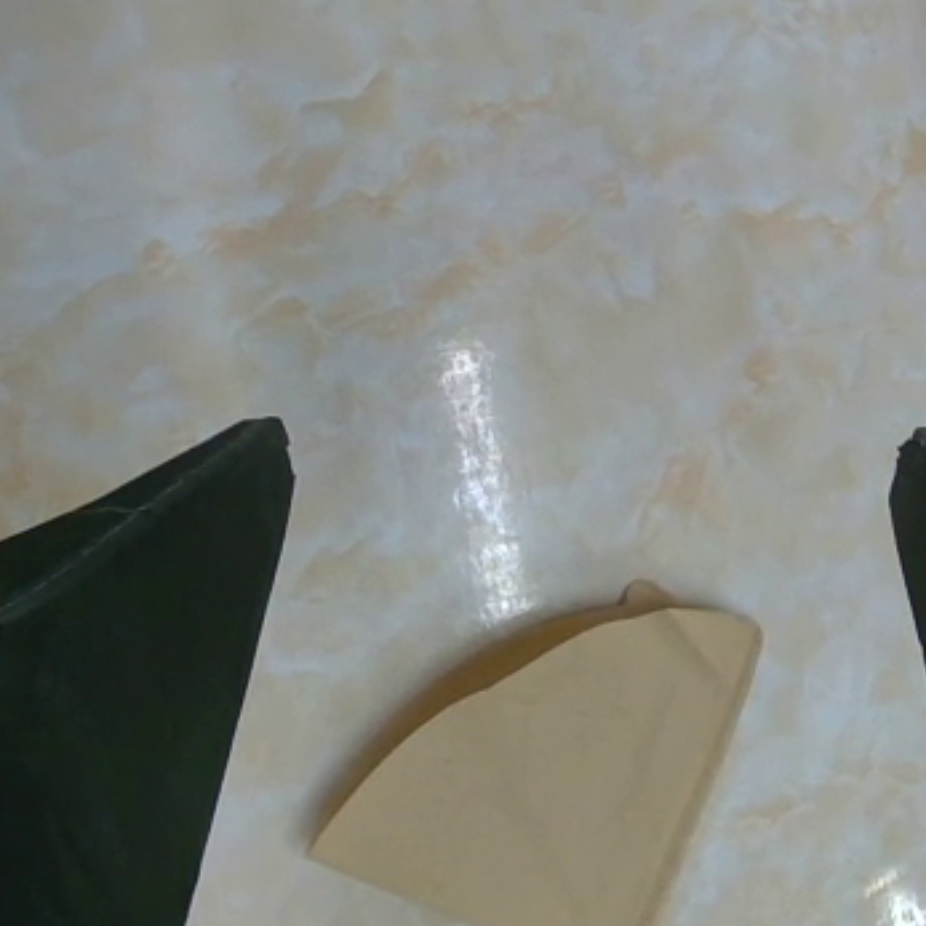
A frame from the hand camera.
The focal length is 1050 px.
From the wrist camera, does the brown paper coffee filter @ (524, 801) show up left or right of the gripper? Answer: left
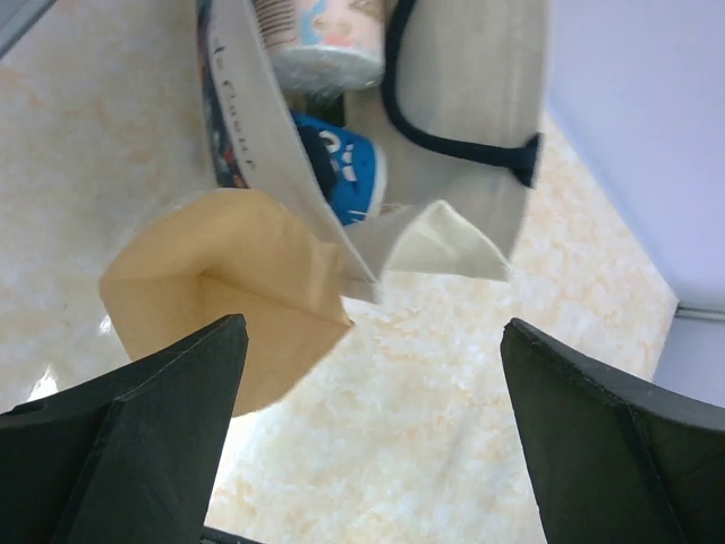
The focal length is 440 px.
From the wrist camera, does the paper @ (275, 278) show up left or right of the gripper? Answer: left
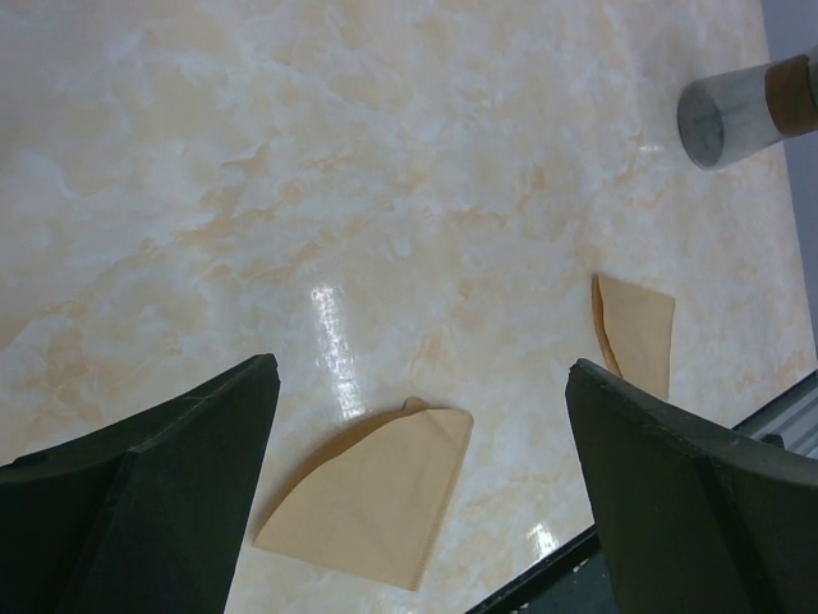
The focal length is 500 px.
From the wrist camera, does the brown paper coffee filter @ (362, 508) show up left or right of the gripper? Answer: left
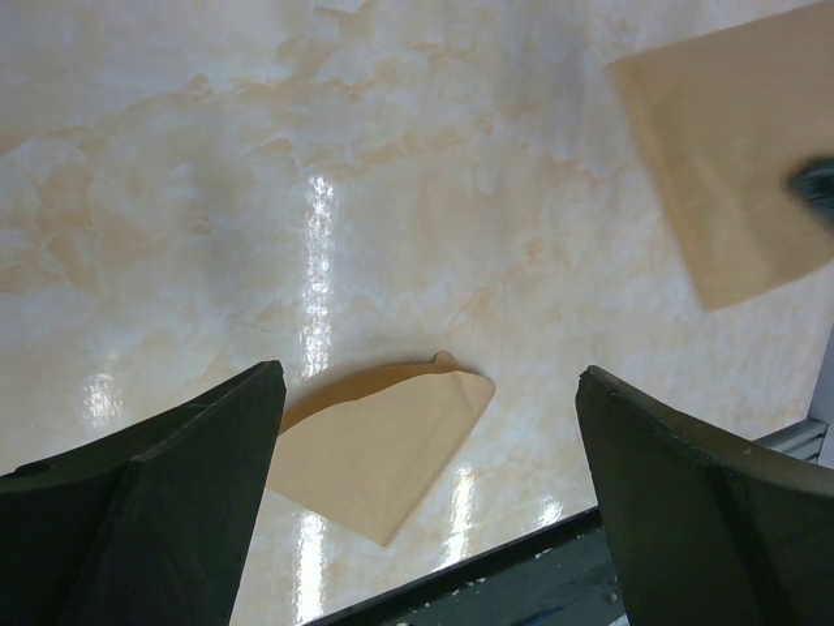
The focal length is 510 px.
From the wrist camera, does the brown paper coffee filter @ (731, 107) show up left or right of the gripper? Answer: right
